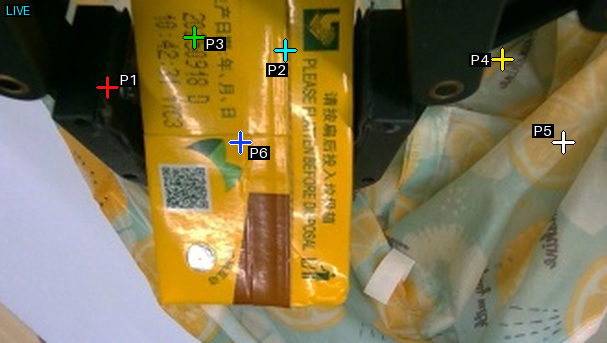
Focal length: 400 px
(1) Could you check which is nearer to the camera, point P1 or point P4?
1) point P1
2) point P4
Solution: 1
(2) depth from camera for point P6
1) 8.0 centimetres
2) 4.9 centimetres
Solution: 1
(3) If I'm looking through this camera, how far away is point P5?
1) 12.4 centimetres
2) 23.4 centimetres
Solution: 1
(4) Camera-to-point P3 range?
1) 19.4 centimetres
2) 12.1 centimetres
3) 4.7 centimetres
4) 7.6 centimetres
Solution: 4
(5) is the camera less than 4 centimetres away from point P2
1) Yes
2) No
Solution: 2
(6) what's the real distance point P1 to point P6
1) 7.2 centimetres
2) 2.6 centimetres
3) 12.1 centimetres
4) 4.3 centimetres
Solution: 2
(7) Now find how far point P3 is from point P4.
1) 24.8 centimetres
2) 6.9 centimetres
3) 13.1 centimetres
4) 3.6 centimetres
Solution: 3
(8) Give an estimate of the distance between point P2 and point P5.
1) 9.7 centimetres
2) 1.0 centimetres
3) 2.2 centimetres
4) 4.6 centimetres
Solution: 1
